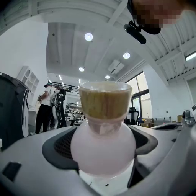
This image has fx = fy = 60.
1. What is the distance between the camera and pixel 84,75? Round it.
The camera is 6.3 m from pixel 84,75.
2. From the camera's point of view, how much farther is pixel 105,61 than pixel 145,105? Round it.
1.5 m farther.
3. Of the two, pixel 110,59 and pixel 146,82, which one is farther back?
Pixel 110,59 is further.
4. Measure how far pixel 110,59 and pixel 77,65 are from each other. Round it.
The distance is about 3.5 m.
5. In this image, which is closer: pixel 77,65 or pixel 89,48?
Pixel 89,48 is closer to the camera.
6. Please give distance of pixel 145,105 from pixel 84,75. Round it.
About 6.5 m apart.
